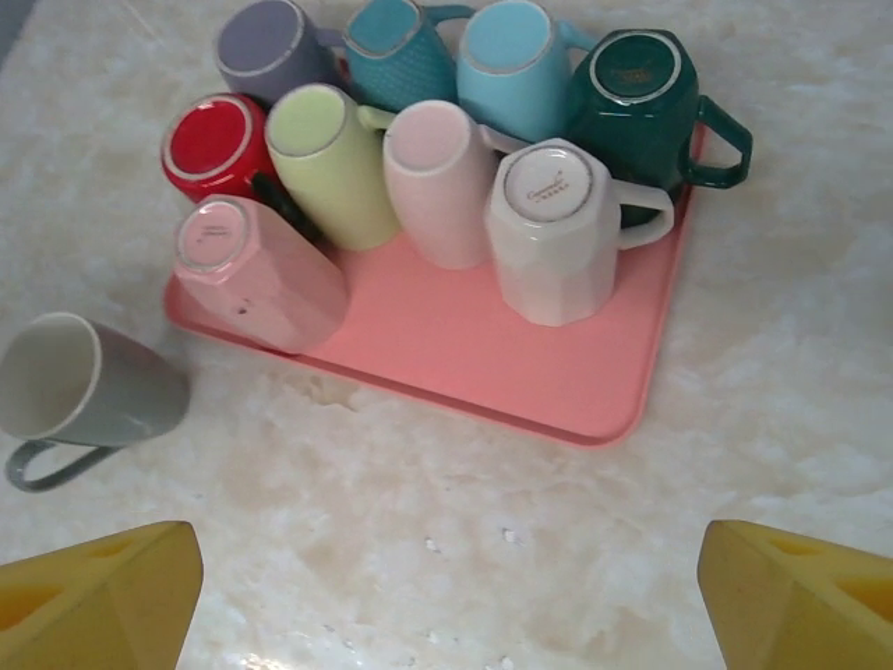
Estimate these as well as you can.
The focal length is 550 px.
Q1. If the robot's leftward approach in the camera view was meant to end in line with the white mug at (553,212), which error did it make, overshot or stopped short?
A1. Overshot.

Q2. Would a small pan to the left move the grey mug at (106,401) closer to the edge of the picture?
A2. No.

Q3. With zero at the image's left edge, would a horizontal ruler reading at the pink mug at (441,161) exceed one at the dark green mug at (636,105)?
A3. No.

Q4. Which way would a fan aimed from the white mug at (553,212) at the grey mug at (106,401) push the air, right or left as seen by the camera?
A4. Left.

